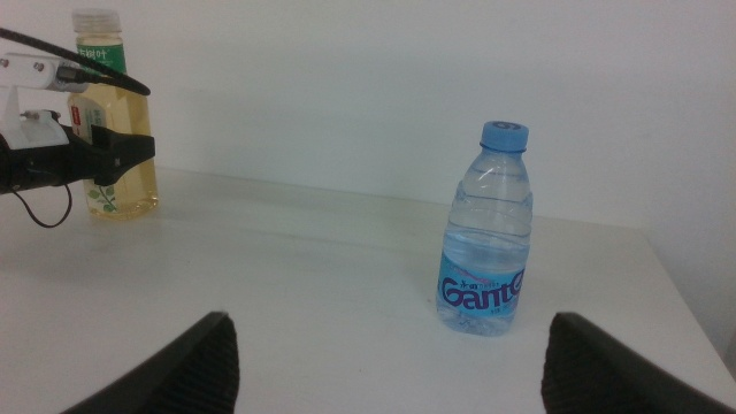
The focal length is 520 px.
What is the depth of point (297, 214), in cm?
60.3
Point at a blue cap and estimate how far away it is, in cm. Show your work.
Position in the image: (504, 137)
Opposite edges: (483, 133), (527, 140)
Size in the image = √((527 − 483)² + (140 − 133)²) = 45 px
Real size ≈ 3.0 cm
Distance = focal length × real size ÷ size in the image = 520 × 3.0 ÷ 45 = 34.7 cm
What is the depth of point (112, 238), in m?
0.523
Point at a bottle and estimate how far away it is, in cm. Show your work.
Position in the image: (489, 222)
Opposite edges: (447, 222), (529, 233)
Size in the image = √((529 − 447)² + (233 − 222)²) = 83 px
Real size ≈ 6.0 cm
Distance = focal length × real size ÷ size in the image = 520 × 6.0 ÷ 83 = 37.6 cm
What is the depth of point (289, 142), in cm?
66.6
